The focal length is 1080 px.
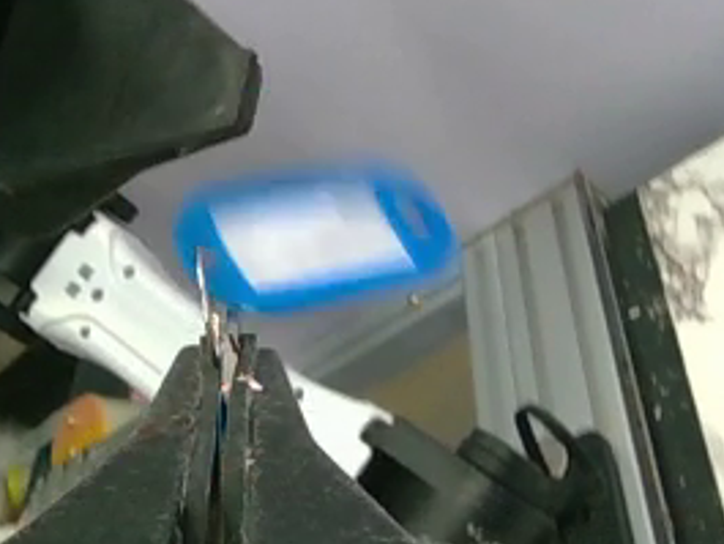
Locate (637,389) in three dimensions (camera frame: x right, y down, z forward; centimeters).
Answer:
(14.1, 6.0, 56.6)

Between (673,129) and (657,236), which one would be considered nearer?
(657,236)

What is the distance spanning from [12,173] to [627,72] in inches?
19.51

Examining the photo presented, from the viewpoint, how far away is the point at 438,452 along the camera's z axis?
410mm

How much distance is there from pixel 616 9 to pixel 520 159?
0.12 metres

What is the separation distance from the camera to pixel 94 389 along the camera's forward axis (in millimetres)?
2550

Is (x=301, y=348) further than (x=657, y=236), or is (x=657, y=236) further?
(x=301, y=348)

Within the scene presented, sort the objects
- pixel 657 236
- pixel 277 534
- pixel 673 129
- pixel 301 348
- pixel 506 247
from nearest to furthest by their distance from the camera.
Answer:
pixel 277 534 → pixel 657 236 → pixel 673 129 → pixel 506 247 → pixel 301 348

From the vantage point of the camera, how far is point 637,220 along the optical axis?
636 mm

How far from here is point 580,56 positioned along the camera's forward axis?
24.44 inches

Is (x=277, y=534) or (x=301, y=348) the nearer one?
(x=277, y=534)

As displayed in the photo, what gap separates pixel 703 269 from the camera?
570 mm

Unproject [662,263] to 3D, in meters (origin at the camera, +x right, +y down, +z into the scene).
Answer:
(0.161, -0.005, 0.592)

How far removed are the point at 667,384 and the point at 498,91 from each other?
19.8 cm

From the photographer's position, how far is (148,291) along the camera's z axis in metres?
0.48

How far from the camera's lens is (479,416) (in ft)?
2.04

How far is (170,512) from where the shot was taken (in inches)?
3.50

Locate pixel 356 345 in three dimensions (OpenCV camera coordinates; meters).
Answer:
(-0.005, 0.050, 0.742)

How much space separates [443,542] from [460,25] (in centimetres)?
31.6

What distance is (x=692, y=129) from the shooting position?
655 millimetres

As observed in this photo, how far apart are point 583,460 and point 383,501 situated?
0.15 meters

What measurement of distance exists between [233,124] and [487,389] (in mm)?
495

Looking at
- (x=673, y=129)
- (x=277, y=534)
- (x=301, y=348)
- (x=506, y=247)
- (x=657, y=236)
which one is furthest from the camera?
(x=301, y=348)
